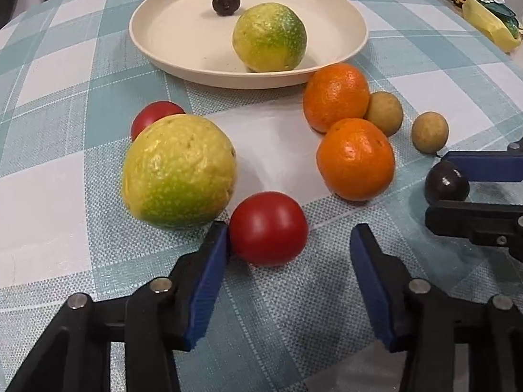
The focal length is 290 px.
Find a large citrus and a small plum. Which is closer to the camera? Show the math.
Large citrus: at (269, 37), depth ≈ 16.2 cm
Small plum: at (226, 2), depth ≈ 23.6 cm
Comparison: 16.2 < 23.6
Closer: large citrus
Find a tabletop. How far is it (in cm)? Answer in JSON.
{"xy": [465, 79], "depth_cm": 24.5}
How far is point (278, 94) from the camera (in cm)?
19.2
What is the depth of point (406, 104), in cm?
20.6
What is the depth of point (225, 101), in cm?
18.3
